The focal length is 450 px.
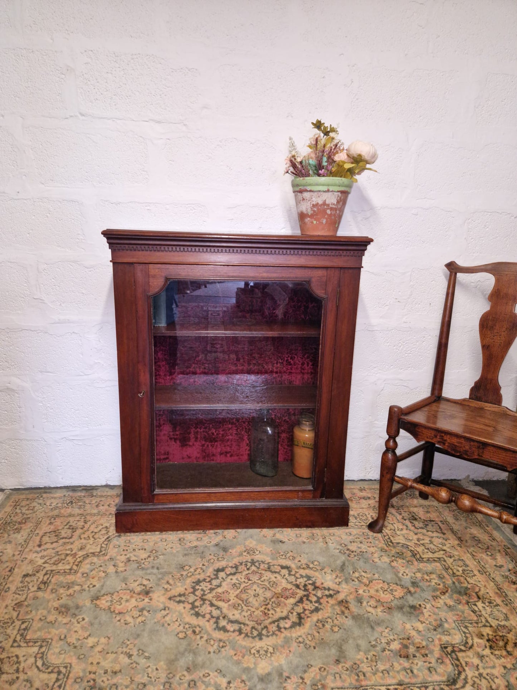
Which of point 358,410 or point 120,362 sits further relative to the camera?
point 358,410

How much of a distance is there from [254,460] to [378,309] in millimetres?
896

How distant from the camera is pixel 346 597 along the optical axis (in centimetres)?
151

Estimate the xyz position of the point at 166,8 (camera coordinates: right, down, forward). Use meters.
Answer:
(-0.36, -1.33, 1.77)

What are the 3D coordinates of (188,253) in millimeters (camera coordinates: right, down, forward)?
(-247, -324, 1591)

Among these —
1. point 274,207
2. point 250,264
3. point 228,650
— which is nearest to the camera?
point 228,650

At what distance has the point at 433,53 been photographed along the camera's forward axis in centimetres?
191

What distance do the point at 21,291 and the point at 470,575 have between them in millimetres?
2112

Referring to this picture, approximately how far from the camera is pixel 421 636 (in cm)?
138

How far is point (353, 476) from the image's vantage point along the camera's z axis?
2270 millimetres

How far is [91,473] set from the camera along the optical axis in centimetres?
213

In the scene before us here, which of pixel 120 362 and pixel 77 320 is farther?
pixel 77 320

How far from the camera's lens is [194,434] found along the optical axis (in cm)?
186

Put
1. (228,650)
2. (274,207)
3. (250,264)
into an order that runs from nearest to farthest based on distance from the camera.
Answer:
(228,650)
(250,264)
(274,207)

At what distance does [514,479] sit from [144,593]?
5.28ft

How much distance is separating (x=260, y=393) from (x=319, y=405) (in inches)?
9.7

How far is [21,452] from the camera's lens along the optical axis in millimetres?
2068

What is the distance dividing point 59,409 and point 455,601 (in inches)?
69.4

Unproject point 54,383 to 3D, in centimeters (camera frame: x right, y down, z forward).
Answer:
(-92, 17, 203)

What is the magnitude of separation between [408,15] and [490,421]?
1.70 meters

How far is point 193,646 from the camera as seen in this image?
1317mm

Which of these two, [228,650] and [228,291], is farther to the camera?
[228,291]

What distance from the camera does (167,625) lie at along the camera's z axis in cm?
138
